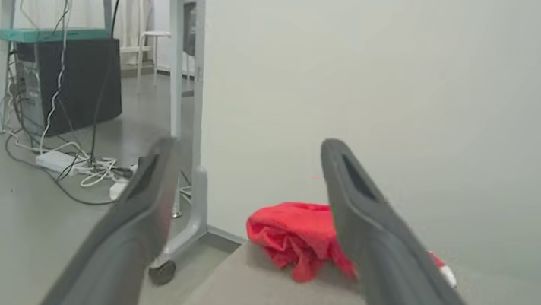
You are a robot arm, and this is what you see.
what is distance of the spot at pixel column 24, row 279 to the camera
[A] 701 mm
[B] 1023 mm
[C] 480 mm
B
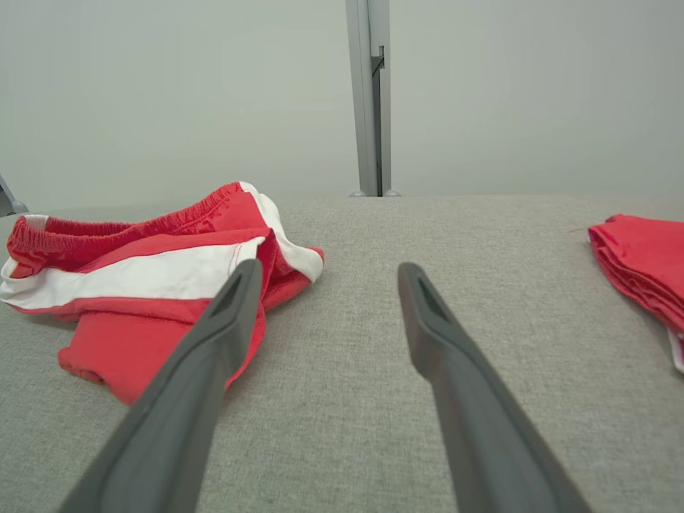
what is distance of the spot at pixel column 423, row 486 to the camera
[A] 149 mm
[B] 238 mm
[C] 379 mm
A
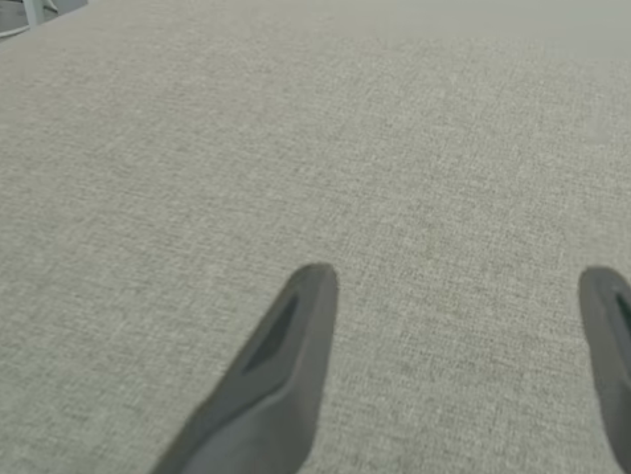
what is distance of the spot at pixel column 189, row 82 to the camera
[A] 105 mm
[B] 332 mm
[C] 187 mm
B
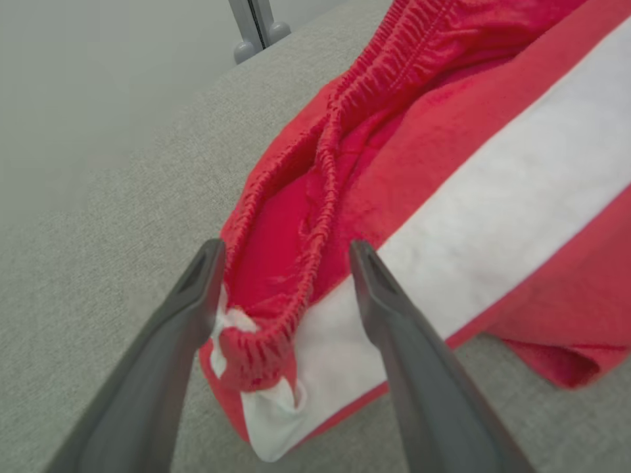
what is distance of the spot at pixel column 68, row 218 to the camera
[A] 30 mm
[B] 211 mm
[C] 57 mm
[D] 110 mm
B
